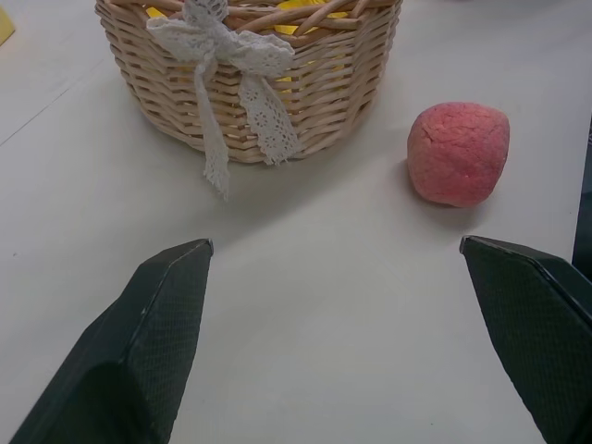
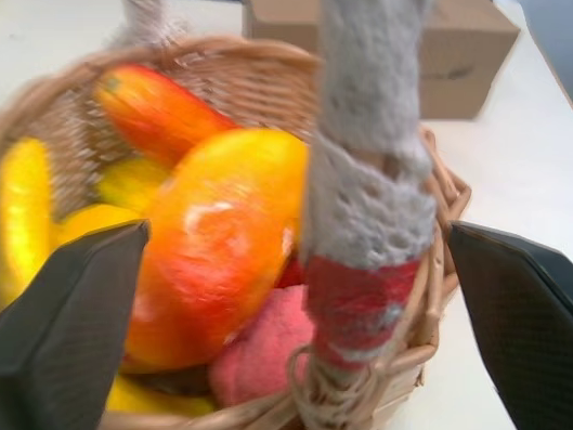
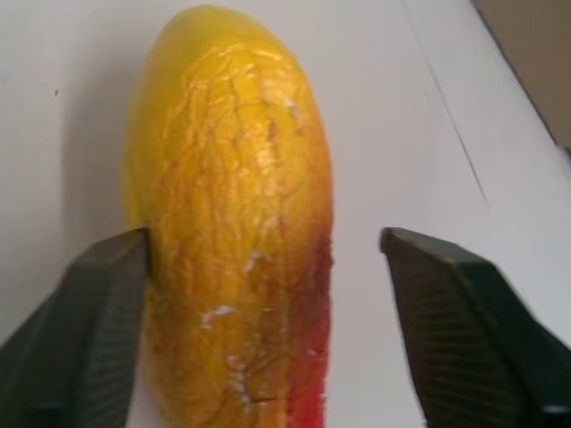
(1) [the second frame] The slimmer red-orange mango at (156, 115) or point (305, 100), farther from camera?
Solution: point (305, 100)
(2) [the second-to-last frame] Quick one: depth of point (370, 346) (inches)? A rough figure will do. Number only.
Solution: 3
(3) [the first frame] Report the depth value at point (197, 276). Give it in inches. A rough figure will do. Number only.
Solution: 4
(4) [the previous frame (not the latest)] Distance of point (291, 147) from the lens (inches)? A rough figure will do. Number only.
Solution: 7
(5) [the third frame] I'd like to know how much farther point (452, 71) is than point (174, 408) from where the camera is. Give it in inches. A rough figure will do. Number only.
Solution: 7
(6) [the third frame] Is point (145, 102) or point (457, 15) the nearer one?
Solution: point (145, 102)
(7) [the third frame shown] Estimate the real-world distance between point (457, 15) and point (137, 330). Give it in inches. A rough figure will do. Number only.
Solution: 10
